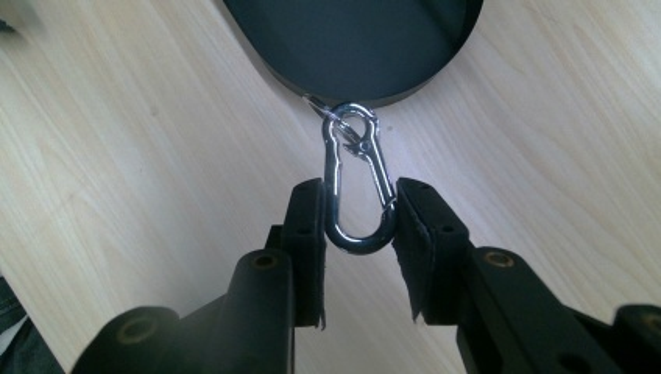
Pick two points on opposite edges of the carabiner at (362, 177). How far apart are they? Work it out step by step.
Physical size ~ 1.9 cm
Endpoints: (324, 179), (387, 177)
Size in the image = sqrt((387 - 324)**2 + (179 - 177)**2) = 63 px
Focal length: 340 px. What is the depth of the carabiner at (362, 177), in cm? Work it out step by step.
Distance = focal length * physical size / size in the image = 340 * 1.9 / 63 = 10.3 cm
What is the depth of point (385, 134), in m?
0.232
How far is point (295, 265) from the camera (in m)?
0.077
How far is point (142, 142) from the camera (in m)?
0.231
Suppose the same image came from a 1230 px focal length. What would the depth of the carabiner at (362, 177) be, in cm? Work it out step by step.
Distance = focal length * physical size / size in the image = 1230 * 1.9 / 63 = 37.1 cm
